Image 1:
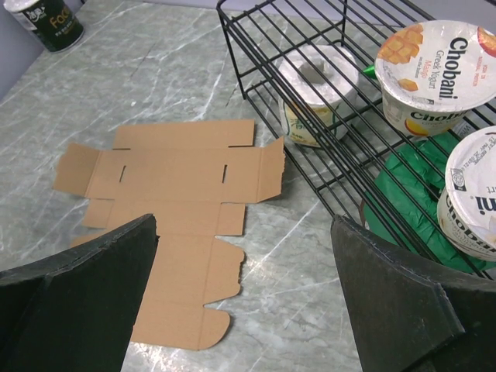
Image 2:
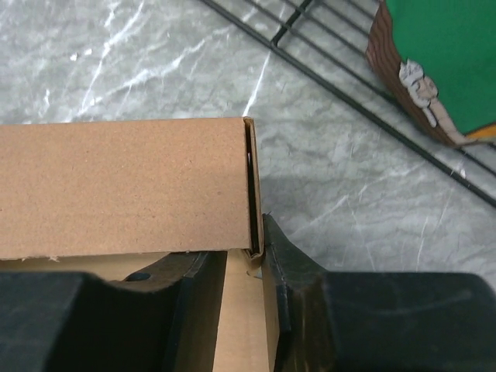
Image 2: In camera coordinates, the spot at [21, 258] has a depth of 9.7 cm.
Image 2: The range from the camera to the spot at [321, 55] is 21.6 cm.
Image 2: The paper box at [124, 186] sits 10.3 cm from the camera.
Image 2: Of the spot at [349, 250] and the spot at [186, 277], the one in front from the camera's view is the spot at [186, 277].
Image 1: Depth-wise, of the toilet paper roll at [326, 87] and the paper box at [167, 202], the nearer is the toilet paper roll.
